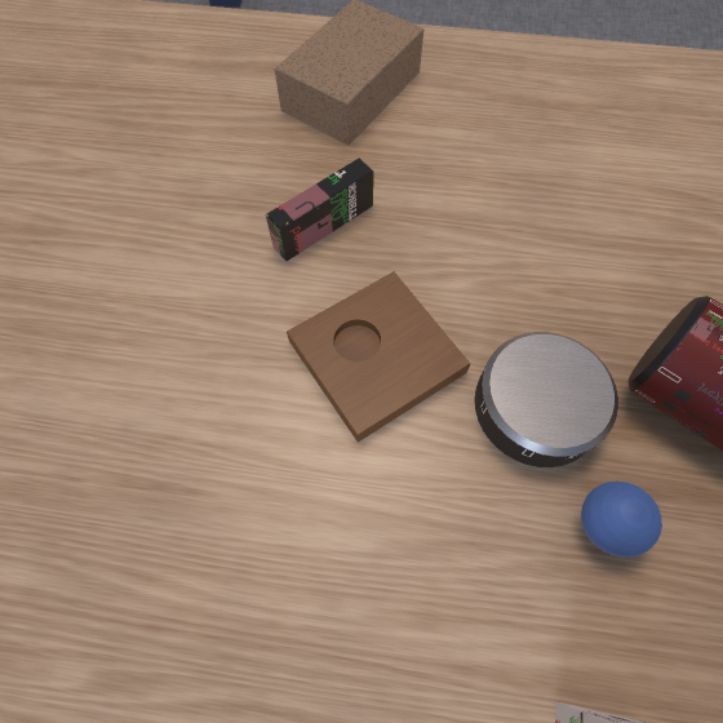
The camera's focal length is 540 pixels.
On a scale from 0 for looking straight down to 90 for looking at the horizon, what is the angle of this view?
26 deg
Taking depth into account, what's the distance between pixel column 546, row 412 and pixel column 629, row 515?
72 mm
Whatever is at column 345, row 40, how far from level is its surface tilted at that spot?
0 deg
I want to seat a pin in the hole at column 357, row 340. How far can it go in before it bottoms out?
8 mm
